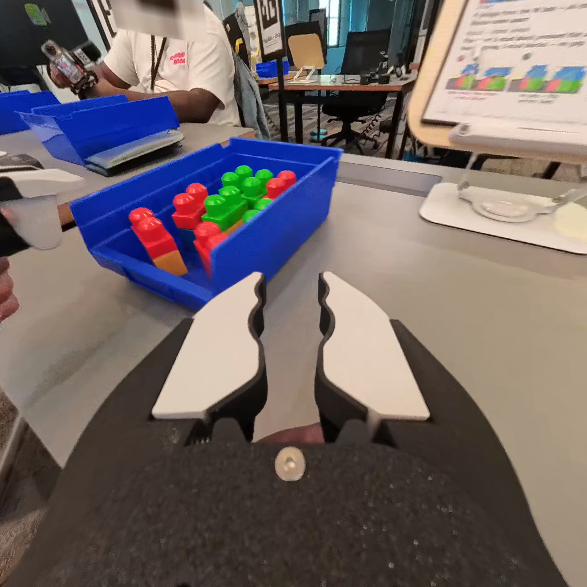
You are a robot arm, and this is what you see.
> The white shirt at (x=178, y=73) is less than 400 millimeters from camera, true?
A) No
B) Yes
A) No
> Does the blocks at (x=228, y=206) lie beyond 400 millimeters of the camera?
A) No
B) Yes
A) No
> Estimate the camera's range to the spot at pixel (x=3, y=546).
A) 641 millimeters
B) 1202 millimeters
A) 641 millimeters
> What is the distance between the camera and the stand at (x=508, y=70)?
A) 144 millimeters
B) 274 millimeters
B) 274 millimeters
